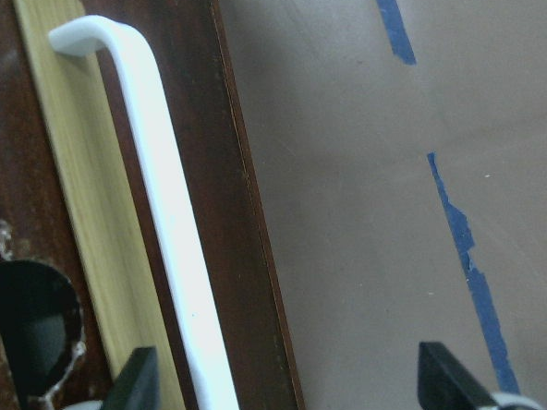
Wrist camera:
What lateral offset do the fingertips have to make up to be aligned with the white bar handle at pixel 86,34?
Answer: 6.5 centimeters to the left
